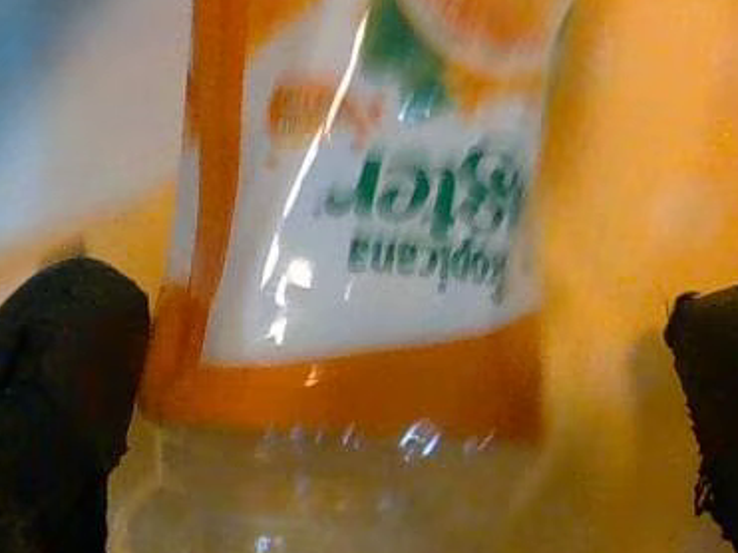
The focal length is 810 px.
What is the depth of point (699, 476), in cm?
10.2
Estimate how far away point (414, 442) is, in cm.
8.9
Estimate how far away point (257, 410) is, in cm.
8.6
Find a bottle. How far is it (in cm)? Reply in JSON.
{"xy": [343, 378], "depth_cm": 8.9}
